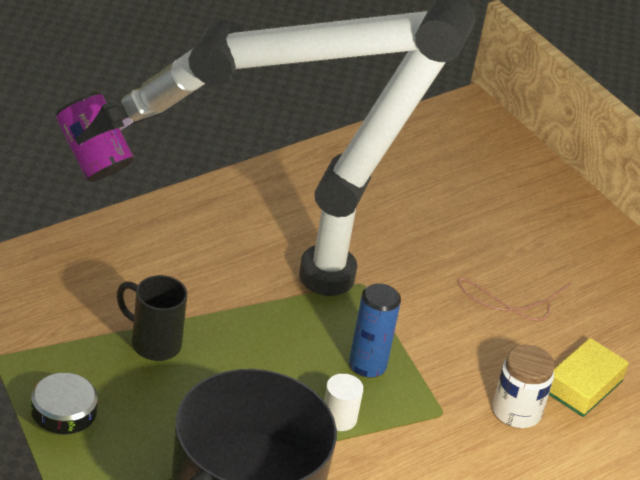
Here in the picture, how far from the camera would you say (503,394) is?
98.29 inches

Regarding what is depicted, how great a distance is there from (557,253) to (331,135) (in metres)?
0.413

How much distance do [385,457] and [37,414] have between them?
45.6cm

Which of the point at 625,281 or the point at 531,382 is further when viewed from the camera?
the point at 625,281

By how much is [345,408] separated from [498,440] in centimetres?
21.8

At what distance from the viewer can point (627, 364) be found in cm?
259.1

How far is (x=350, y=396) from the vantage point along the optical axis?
2.440 m

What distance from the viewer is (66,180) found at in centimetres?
394.7

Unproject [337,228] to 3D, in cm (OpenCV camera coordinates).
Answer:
(2.4, -1.6, 260.2)

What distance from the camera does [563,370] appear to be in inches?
100.88

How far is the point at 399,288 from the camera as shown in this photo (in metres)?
2.704

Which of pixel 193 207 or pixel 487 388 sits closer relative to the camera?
pixel 487 388

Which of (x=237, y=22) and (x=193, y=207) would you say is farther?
(x=237, y=22)

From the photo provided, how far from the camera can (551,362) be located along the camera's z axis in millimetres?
2483

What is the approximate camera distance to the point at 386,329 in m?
2.493

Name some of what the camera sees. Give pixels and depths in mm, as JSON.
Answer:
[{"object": "can", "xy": [98, 148], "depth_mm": 2635}, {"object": "jar", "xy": [524, 386], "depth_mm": 2468}]

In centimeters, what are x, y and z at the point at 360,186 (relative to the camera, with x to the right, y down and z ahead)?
(5.5, -7.3, 255.7)

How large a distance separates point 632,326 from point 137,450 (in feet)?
2.513
